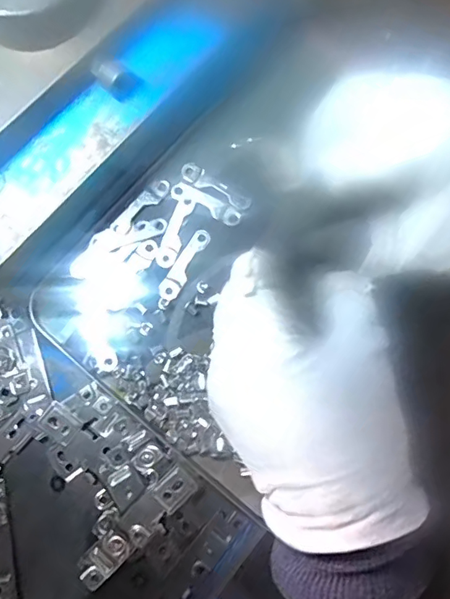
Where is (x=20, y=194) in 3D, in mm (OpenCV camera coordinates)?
(-103, -53, 242)

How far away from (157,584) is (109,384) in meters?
0.13

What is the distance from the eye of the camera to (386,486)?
0.18 metres

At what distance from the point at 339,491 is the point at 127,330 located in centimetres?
14.7

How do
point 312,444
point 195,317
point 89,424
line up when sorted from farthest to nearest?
point 89,424 > point 195,317 > point 312,444

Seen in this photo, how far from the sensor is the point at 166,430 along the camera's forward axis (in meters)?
0.26

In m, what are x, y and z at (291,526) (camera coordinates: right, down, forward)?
(0.027, 0.092, 0.194)

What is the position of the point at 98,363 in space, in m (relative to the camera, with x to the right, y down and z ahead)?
(-0.071, 0.036, 0.269)

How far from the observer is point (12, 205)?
0.786 ft

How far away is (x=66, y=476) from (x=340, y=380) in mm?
206

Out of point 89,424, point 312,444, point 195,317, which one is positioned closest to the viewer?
point 312,444

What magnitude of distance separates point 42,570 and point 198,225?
235mm

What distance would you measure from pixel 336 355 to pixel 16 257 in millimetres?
162

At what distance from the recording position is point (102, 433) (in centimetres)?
30.9

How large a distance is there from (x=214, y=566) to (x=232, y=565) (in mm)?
12

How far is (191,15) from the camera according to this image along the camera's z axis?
0.26m

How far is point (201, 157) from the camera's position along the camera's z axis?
0.983ft

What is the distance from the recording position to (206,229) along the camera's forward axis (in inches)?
11.41

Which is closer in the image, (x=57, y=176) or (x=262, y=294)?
(x=262, y=294)

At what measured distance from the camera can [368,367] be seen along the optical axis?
19.3 centimetres

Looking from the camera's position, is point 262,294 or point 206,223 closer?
point 262,294

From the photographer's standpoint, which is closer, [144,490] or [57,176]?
[57,176]

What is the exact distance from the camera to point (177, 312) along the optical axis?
278 millimetres
